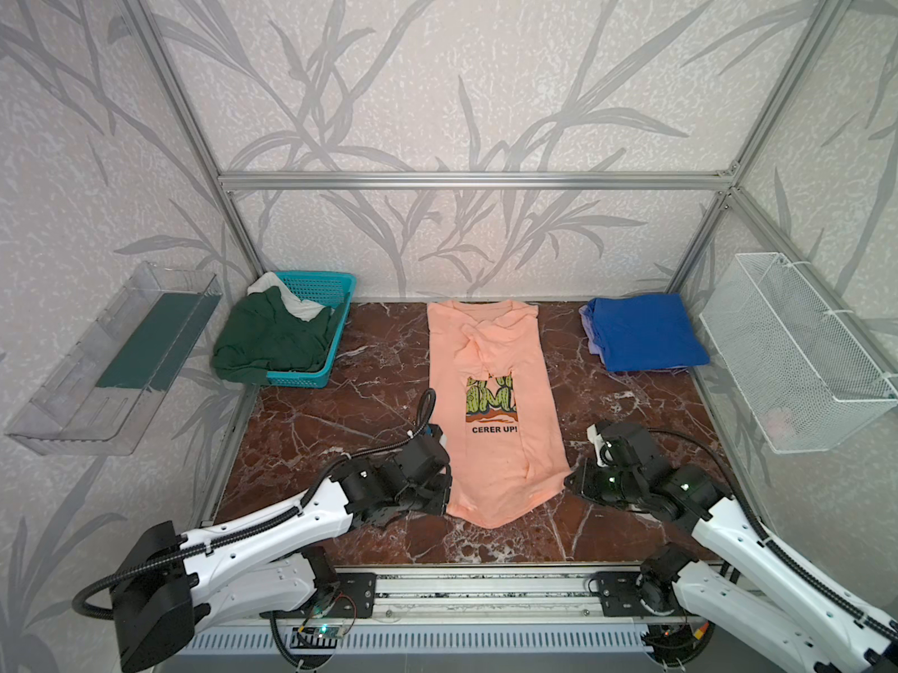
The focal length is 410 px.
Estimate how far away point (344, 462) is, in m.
0.591
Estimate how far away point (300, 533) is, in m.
0.487
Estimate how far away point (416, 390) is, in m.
1.042
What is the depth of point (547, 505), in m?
0.861
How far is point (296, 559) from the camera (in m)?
0.633
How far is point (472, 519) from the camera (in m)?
0.776
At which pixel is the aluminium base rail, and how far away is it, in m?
(603, 617), 0.733 m
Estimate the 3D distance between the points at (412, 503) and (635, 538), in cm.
47.9
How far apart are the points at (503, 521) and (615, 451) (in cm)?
27.7
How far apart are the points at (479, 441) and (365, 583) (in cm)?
36.3
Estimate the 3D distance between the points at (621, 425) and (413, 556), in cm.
46.8
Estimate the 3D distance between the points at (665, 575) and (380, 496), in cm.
47.3
